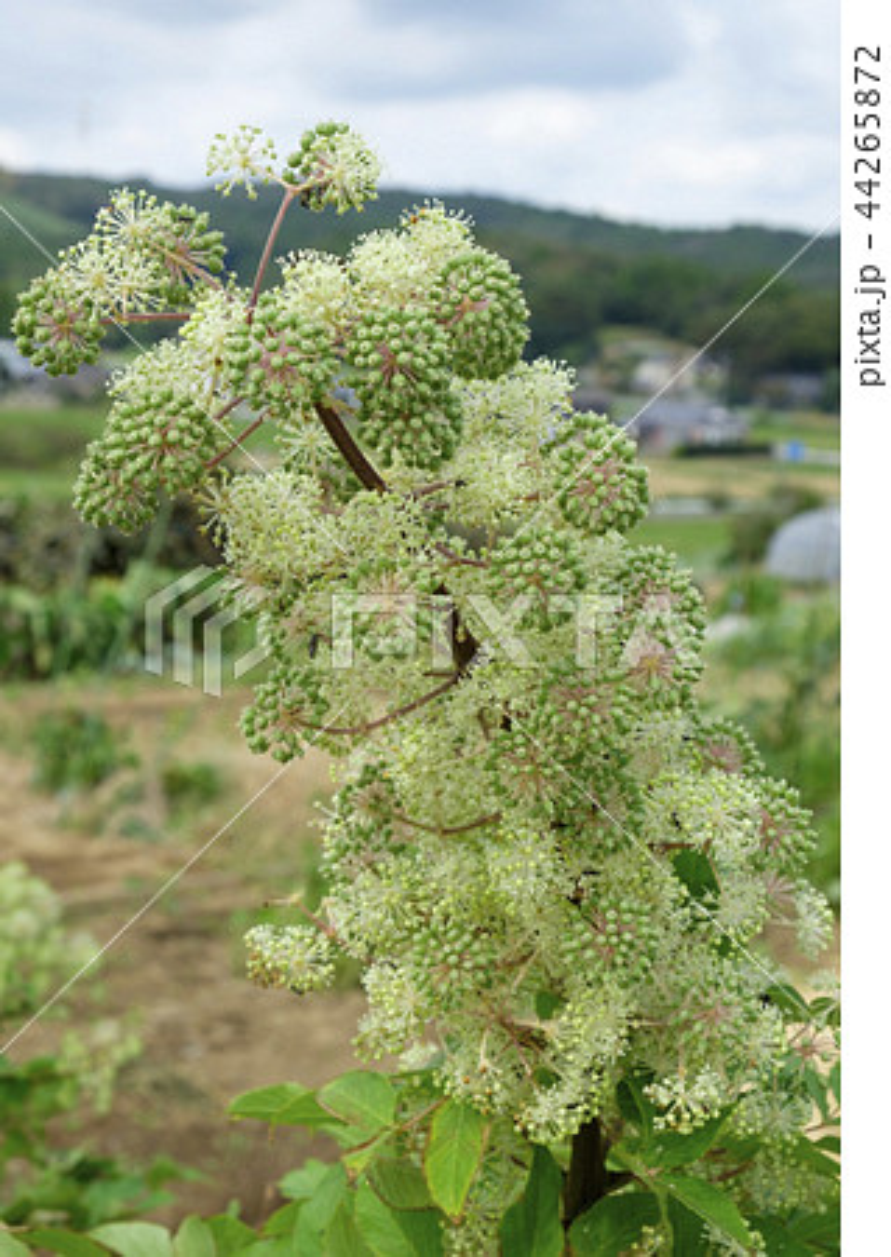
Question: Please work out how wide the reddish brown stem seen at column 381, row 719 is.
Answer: 0.3 cm

